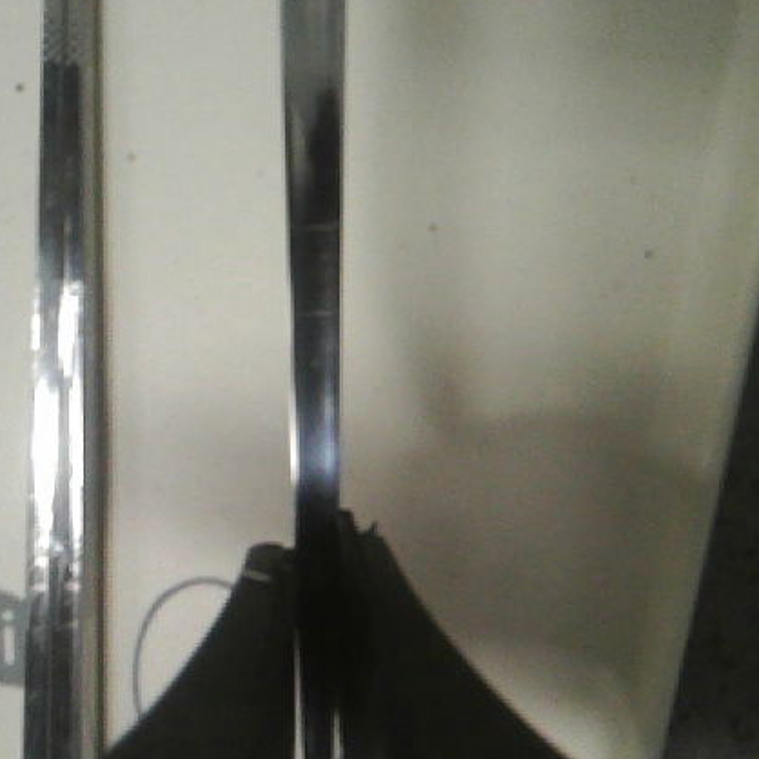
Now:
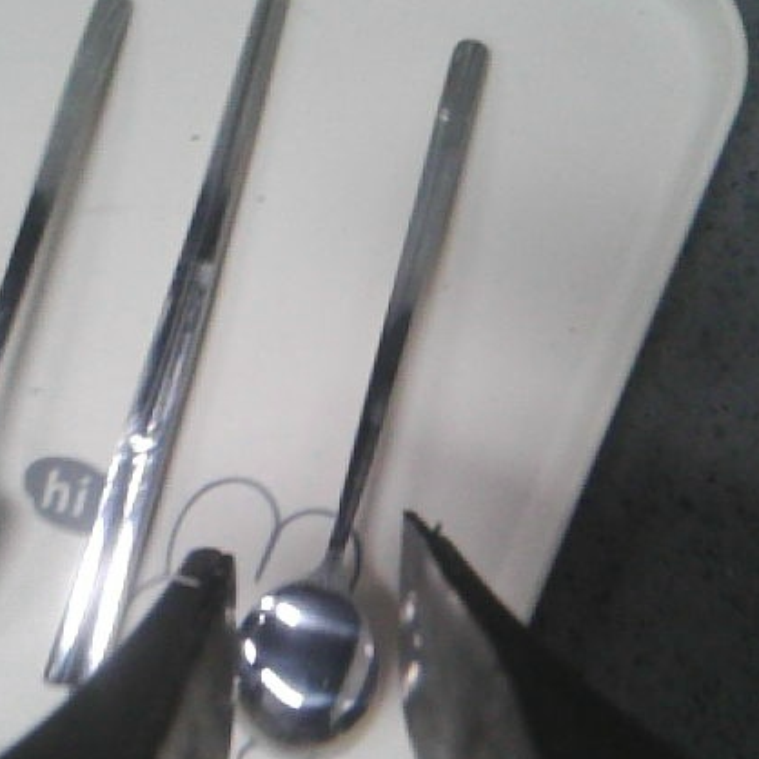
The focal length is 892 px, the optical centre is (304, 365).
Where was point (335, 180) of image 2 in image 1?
[232, 95]
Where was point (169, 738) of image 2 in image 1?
on the gripper
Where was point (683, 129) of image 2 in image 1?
out of view
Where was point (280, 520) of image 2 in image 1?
hidden
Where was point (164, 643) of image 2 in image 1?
on the gripper
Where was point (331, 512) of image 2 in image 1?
hidden
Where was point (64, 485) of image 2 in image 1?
out of view
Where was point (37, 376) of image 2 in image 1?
out of view
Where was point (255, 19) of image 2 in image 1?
out of view
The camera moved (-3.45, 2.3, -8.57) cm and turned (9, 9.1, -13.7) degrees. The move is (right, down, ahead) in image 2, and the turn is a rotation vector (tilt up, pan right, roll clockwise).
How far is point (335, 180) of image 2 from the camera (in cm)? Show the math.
In image 1: (232, 95)
Lens distortion: small
Corrected for the turn = (232, 95) rotated by (-9, -9.1, 13.7) degrees = (142, 212)
Disparity in x = 142 - 335 = -193 px
Pixels from centre = 142 - 304 = -162 px
Depth = (focal length * move right - pixels from centre * move ahead) / disparity = (892 * (-3.45) - (-162) * (-8.57)) / (-193) = (-3077.4 - 1388.34) / (-193) = -4465.74 / (-193) = 23.1 cm
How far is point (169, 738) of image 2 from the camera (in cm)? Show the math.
In image 1: it moves with the camera, so can't triangulate
Depth by eye: about 7.3 cm
